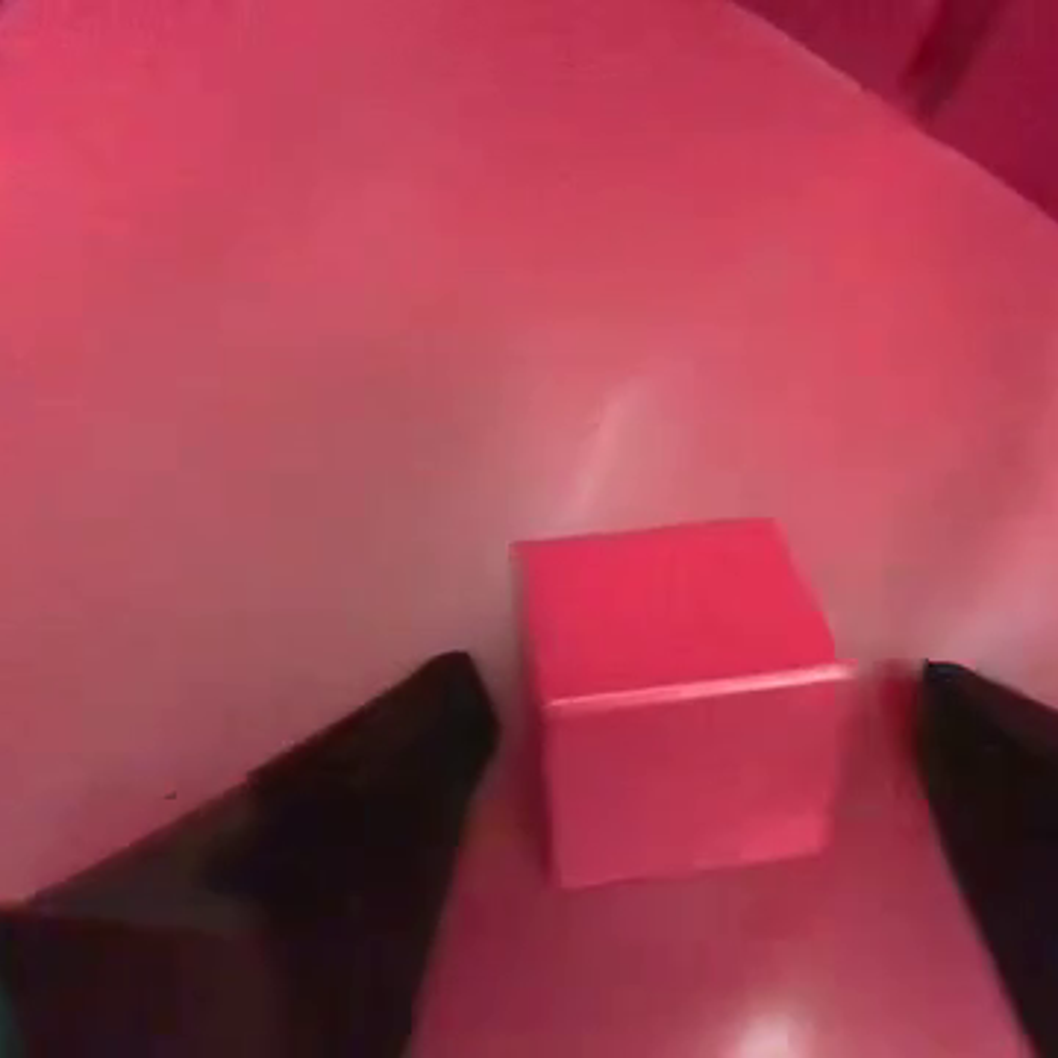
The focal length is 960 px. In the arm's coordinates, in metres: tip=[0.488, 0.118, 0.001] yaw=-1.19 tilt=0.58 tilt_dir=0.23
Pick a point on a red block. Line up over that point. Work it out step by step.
Red block: at (695, 689)
Going straight down, the gripper lands at: (695, 704)
Offset right in the picture ~ -0.004 m
Offset up in the picture ~ 0.000 m
Picture right, in the arm's axes = (cos(yaw), sin(yaw)) = (cos(-1.19), sin(-1.19)) = (0.372, -0.928)
Picture up, in the arm's axes = (-sin(yaw), cos(yaw)) = (0.928, 0.372)
Move = offset right * picture right + offset up * picture up = -0.004 * (0.372, -0.928) + 0.000 * (0.928, 0.372) = (-0.001, 0.004) m
New position = tip + move = (0.488, 0.118) + (-0.001, 0.004) = (0.487, 0.122) m
Distance to move = sqrt((-0.001)**2 + 0.004**2) = 0.004 m
Lined up to begin with (within 0.02 m)? 0.004 < 0.02, so yes
